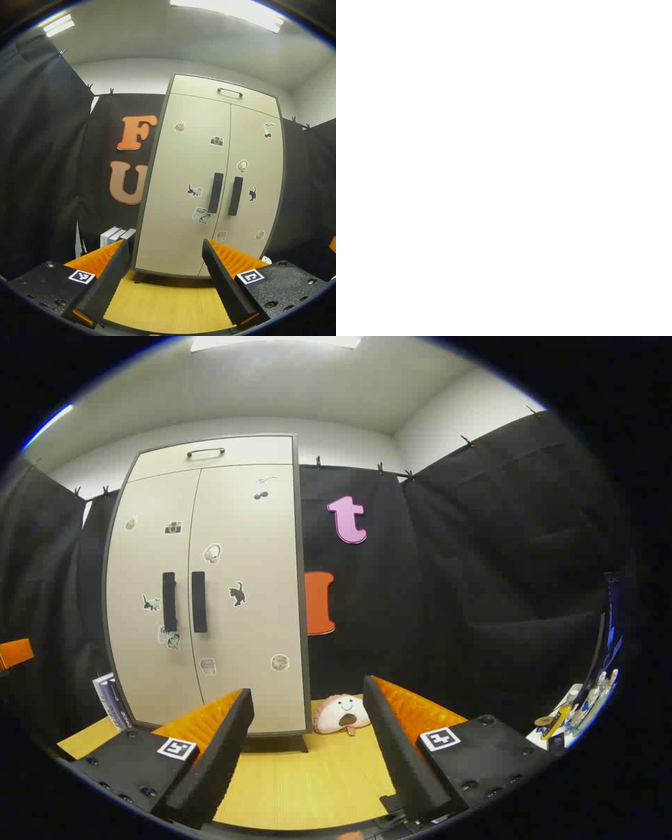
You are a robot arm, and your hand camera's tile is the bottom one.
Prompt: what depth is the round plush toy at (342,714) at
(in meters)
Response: 0.701 meters

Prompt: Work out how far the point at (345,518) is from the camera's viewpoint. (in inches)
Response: 43.5 inches

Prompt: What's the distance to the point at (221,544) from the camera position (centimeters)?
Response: 47.4 centimeters

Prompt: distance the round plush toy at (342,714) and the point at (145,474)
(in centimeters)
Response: 114.5 centimeters

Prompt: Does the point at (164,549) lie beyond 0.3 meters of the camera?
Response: Yes

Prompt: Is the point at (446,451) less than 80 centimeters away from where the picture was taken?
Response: No

